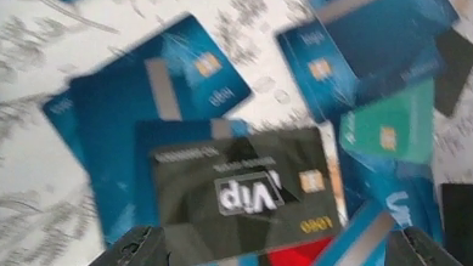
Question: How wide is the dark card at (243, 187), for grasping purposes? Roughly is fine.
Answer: About 5 centimetres across.

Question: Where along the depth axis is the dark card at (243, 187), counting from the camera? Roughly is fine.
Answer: Maybe 25 centimetres.

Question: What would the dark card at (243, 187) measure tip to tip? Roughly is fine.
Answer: Roughly 8 centimetres at its longest.

